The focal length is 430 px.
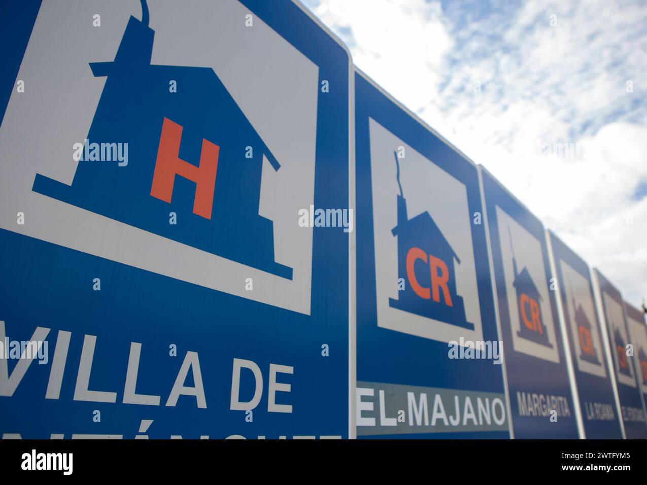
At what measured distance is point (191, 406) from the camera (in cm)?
143

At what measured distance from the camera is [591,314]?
529 centimetres

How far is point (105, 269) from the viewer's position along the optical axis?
4.38 ft

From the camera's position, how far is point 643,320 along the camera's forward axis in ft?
24.2

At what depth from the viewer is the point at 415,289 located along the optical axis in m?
2.58

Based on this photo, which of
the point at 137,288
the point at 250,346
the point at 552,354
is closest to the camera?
the point at 137,288

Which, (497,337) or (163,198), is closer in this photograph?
(163,198)

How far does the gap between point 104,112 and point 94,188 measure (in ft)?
0.90

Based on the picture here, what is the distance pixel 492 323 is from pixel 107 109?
288cm

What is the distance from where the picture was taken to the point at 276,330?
5.81 feet

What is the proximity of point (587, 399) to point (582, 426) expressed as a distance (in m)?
0.41

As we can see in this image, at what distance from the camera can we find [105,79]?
1479 mm

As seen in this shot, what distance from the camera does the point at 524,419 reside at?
318 cm

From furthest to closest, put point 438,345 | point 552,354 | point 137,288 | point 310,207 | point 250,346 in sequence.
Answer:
point 552,354, point 438,345, point 310,207, point 250,346, point 137,288

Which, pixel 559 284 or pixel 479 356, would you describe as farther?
pixel 559 284

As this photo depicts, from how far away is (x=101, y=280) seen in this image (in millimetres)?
1322

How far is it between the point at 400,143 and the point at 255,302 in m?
1.63

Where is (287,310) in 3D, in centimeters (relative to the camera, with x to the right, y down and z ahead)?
(-15, 29, 184)

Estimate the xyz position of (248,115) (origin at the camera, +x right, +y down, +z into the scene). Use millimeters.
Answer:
(-338, -570, 1943)

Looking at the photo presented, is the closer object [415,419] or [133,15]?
[133,15]

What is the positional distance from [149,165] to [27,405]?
2.69ft

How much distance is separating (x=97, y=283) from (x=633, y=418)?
250 inches

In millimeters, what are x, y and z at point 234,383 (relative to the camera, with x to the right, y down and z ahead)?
(-323, 513, 1569)
